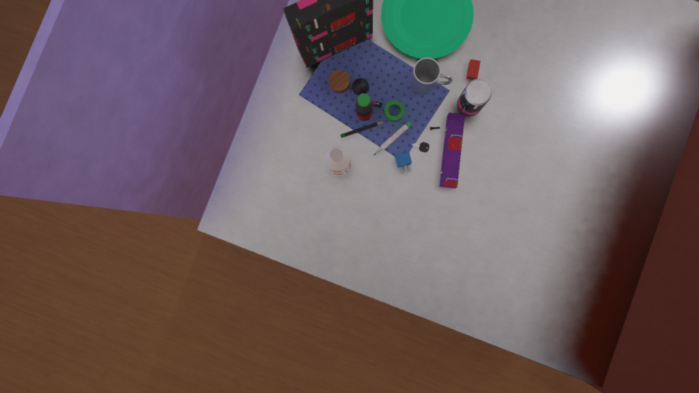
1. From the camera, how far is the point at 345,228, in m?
1.41
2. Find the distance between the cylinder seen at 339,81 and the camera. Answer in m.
1.41
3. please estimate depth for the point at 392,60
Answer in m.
1.44
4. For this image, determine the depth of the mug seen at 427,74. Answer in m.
1.43
